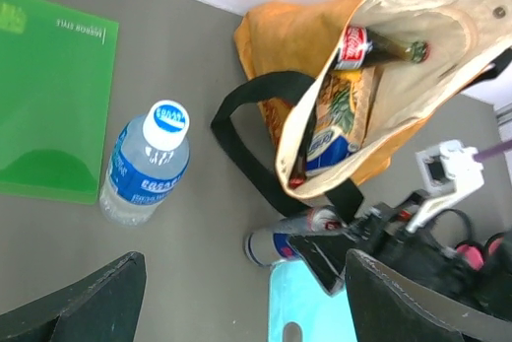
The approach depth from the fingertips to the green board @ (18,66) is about 32.9 cm.
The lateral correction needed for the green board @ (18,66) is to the left.
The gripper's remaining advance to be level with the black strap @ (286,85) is 24.9 cm.
